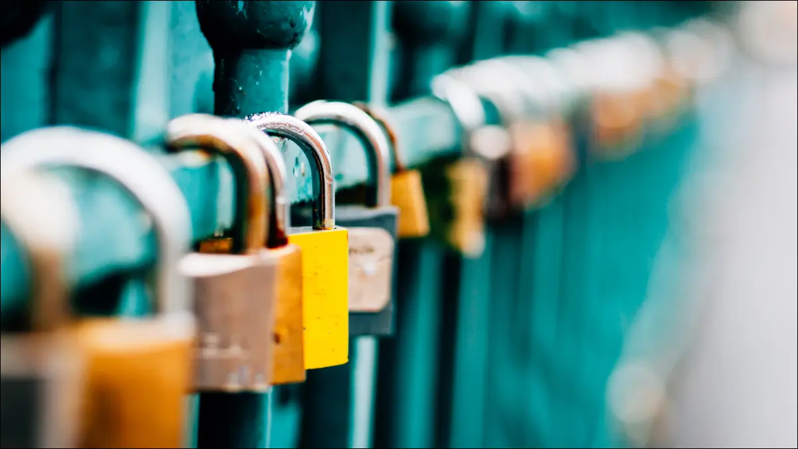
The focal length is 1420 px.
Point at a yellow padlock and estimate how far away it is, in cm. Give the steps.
Pixel: (318, 247)
Opposite edges: (298, 111), (334, 365)
Size in the image = √((334 - 298)² + (365 - 111)²) = 257 px
Physical size ≈ 8.0 cm
Distance = focal length · physical size / size in the image = 1420 · 8.0 / 257 = 44.2 cm
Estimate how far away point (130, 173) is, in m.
0.32
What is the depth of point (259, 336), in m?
0.36
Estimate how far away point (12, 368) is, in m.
0.30
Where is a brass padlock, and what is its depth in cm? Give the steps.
Pixel: (233, 273)
Opposite edges: (223, 119), (238, 390)
Size in the image = √((238 - 223)² + (390 - 119)²) = 271 px
Physical size ≈ 6.9 cm
Distance = focal length · physical size / size in the image = 1420 · 6.9 / 271 = 36.2 cm
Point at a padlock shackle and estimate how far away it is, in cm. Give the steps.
Pixel: (240, 163)
Opposite edges: (199, 114), (264, 246)
Size in the image = √((264 - 199)² + (246 - 114)²) = 147 px
Physical size ≈ 3.9 cm
Distance = focal length · physical size / size in the image = 1420 · 3.9 / 147 = 37.7 cm
